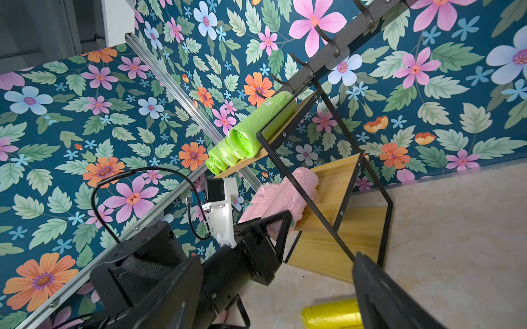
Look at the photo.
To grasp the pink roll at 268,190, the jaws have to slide left.
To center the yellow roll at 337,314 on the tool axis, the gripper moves 116 millimeters to the right and 294 millimeters down.
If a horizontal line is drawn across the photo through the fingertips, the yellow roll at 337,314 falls below it.
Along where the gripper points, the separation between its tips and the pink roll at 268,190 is 361 millimeters.
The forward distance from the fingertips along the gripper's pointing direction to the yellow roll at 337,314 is 120 millimeters.
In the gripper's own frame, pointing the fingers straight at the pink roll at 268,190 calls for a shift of 14 millimeters to the left and 210 millimeters down.
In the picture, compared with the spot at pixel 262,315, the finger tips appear higher.
